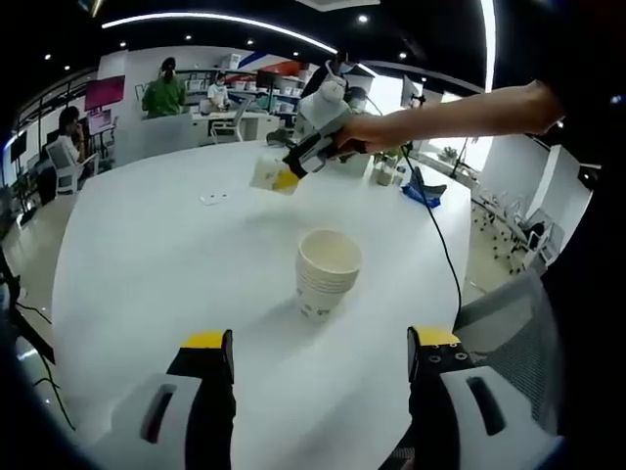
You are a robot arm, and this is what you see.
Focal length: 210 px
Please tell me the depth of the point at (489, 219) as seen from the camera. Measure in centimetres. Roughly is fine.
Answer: 327 centimeters
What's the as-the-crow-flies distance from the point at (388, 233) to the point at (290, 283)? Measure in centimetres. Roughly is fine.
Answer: 31 centimeters
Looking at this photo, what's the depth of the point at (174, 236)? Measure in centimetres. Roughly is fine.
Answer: 34 centimeters
